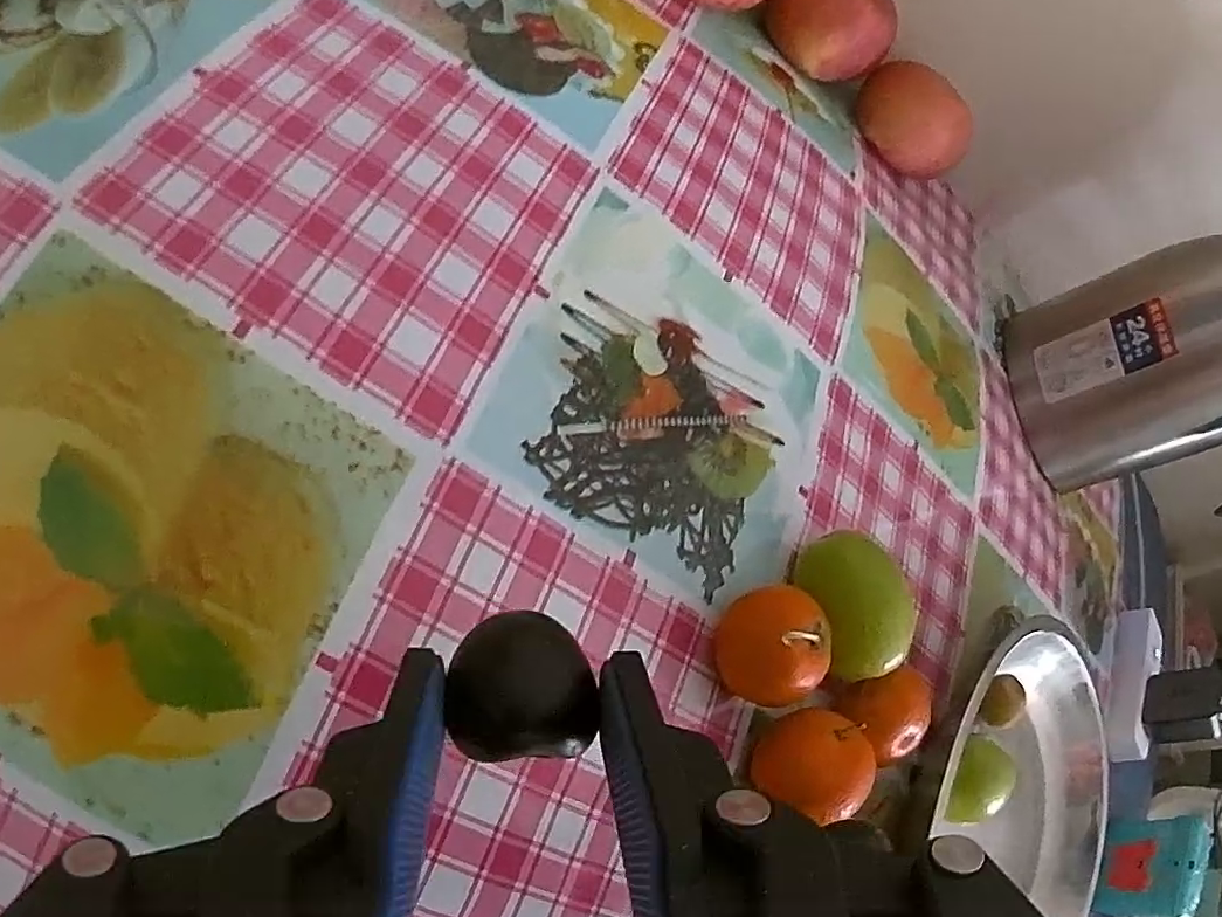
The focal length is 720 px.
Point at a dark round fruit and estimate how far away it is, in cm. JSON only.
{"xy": [523, 689], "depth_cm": 11.4}
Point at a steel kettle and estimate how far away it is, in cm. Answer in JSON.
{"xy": [1120, 393], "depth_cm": 30.7}
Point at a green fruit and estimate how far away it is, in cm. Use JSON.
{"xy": [854, 578], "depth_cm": 21.0}
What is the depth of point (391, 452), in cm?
18.1
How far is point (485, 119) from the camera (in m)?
0.222
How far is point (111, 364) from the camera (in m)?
0.152
